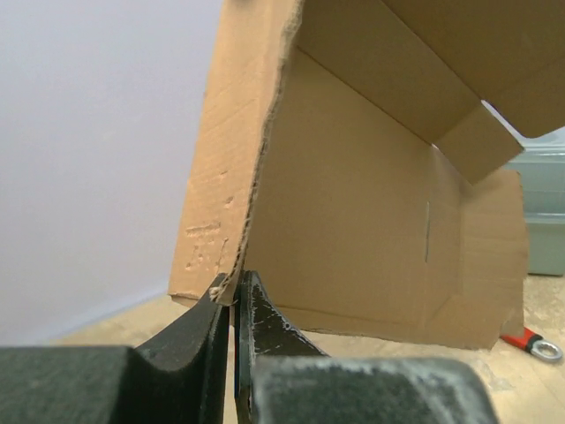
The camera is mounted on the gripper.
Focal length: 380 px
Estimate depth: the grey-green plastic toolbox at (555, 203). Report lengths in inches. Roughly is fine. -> 23 in.
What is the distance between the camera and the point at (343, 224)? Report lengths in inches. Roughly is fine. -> 10 in.
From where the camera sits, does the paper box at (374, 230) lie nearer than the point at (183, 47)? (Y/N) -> Y.
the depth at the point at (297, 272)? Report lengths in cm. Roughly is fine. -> 23 cm.
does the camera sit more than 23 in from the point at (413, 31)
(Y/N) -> N.
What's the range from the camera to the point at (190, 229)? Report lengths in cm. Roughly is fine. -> 16 cm.
